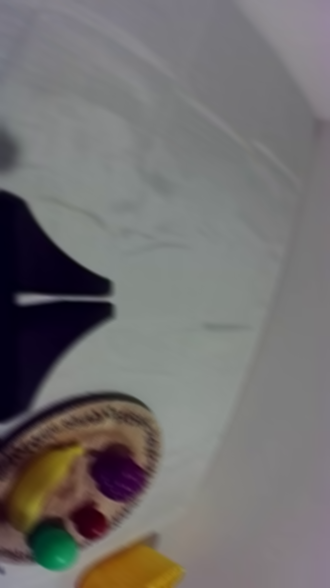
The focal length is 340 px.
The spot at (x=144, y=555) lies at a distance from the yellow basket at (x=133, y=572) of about 0.069m.
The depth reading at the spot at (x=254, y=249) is 0.552m.
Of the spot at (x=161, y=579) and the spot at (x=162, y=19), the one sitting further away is the spot at (x=161, y=579).
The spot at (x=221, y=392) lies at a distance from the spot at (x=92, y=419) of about 0.309m.
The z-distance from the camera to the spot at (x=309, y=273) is 0.619m.
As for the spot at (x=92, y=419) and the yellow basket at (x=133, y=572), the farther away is the yellow basket at (x=133, y=572).
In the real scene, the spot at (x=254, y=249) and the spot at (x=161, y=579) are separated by 0.672m, point to point.
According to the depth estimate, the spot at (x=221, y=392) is 0.616m from the camera.
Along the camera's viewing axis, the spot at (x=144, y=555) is 0.585m out.
